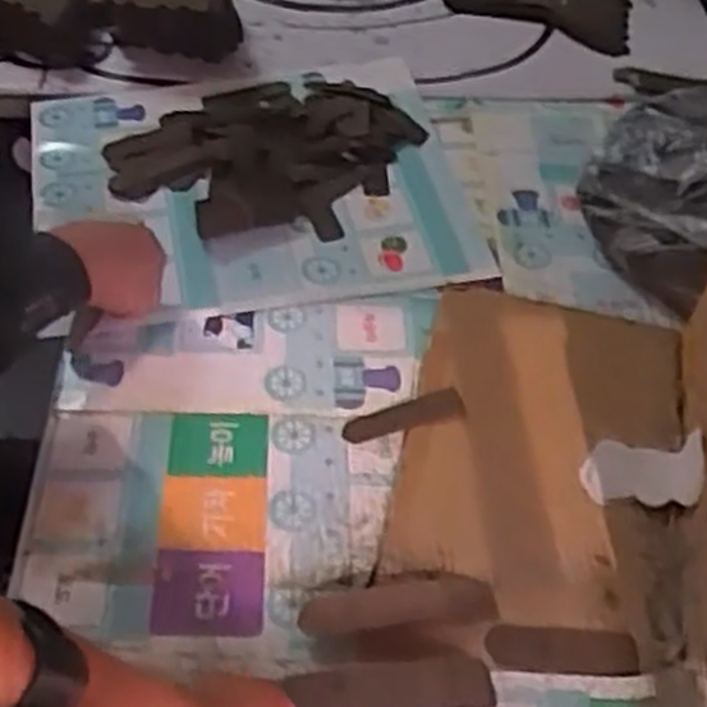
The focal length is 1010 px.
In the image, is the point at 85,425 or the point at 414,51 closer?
the point at 85,425

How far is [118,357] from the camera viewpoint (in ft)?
3.019

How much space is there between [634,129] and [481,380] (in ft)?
1.165

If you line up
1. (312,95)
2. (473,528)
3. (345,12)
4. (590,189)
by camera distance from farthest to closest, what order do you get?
(345,12) → (312,95) → (590,189) → (473,528)

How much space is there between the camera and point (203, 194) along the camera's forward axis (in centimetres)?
105.9

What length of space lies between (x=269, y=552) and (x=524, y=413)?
0.836 feet

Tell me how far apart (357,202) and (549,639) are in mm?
504

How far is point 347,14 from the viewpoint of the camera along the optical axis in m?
1.329

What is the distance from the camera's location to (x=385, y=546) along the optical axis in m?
0.797

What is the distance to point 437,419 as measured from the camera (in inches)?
34.70

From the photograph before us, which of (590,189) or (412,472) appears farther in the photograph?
(590,189)

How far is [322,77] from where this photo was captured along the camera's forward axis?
119.7cm

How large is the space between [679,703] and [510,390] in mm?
289

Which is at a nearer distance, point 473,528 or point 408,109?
point 473,528

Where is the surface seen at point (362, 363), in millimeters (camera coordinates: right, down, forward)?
(8, 9, 927)

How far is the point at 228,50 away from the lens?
47.94 inches

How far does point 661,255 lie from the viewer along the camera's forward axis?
0.970m

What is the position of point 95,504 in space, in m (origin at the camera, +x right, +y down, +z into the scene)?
(-0.209, 0.122, 0.815)

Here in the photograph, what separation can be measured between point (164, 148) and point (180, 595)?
21.09 inches

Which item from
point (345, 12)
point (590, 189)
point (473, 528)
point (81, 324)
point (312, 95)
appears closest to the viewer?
point (473, 528)

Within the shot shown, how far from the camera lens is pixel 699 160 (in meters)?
1.017

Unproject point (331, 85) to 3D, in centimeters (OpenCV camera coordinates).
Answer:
(-2.6, -31.9, 118.8)

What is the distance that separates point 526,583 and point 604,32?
84.7cm
